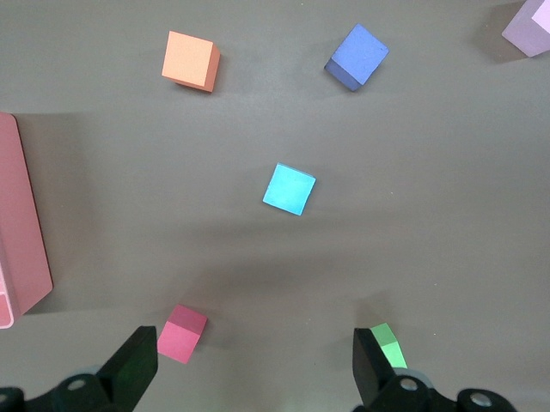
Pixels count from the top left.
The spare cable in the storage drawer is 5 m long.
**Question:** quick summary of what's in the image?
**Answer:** Several colored blocks are scattered on a plain grey surface, with a larger pink box-like object at the left edge and two black gripper fingers at the bottom.

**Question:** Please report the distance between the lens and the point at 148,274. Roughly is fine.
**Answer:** 58 centimeters

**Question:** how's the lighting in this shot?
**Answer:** Even, with soft shadows

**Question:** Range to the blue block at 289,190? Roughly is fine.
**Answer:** 49 centimeters

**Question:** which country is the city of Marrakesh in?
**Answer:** Marrakesh is in Morocco.

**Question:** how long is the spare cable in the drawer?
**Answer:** The spare cable is 5 m long.

